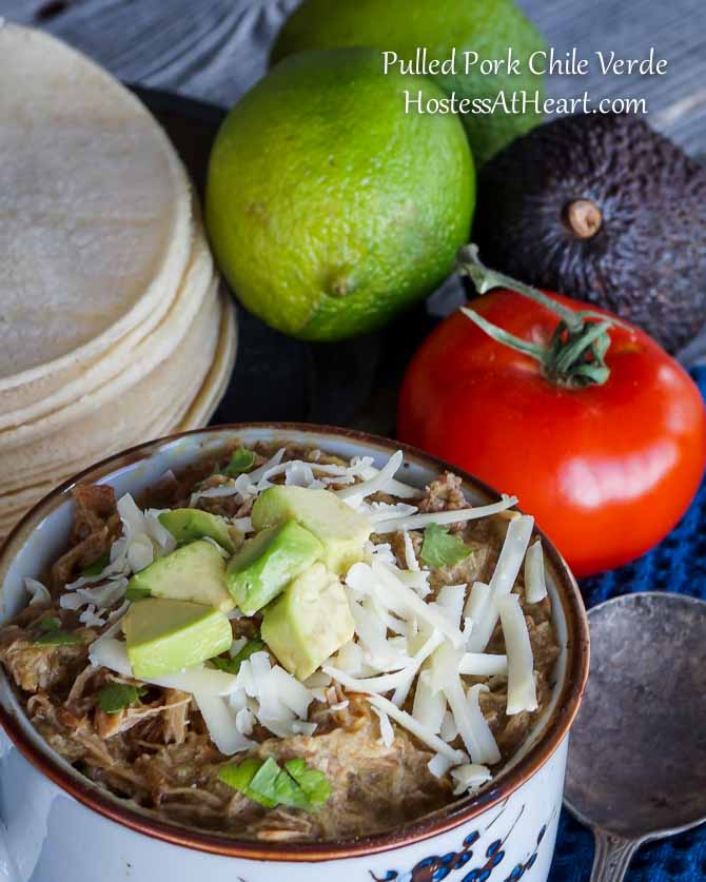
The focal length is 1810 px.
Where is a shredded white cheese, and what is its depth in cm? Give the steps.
Pixel: (445, 516)
Edges: (375, 529), (516, 504)
Apparent size = √((516 − 375)² + (529 − 504)²) = 143 px
Real size ≈ 2.3 cm
Depth = focal length × real size ÷ apparent size = 1810 × 2.3 ÷ 143 = 29.1 cm
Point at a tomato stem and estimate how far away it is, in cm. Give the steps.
Pixel: (566, 339)
Edges: (456, 263), (608, 373)
Apparent size = √((608 − 456)² + (373 − 263)²) = 188 px
Real size ≈ 3.8 cm
Depth = focal length × real size ÷ apparent size = 1810 × 3.8 ÷ 188 = 36.6 cm
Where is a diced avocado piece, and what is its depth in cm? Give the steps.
Pixel: (317, 521)
Edges: (262, 493), (364, 545)
Apparent size = √((364 − 262)² + (545 − 493)²) = 114 px
Real size ≈ 1.7 cm
Depth = focal length × real size ÷ apparent size = 1810 × 1.7 ÷ 114 = 27.0 cm
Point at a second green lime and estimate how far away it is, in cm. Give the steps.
Pixel: (337, 194)
Edges: (308, 337), (365, 51)
Apparent size = √((365 − 308)² + (337 − 51)²) = 292 px
Real size ≈ 6.1 cm
Depth = focal length × real size ÷ apparent size = 1810 × 6.1 ÷ 292 = 37.8 cm
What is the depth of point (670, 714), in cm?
34.2
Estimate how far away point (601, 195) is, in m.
0.395
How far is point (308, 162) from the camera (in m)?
0.370
